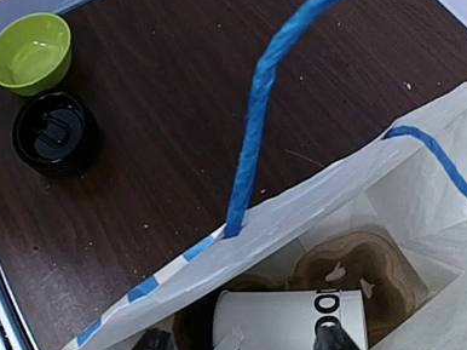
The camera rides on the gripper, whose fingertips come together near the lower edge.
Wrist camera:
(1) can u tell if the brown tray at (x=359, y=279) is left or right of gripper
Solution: Right.
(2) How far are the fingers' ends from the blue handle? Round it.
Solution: 6 centimetres.
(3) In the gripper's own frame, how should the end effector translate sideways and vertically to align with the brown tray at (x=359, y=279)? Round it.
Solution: Right: 12 centimetres, down: 21 centimetres.
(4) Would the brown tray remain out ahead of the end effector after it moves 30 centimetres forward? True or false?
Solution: False.
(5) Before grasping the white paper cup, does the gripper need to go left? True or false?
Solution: False.
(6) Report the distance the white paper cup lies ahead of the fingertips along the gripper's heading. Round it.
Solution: 12 centimetres.
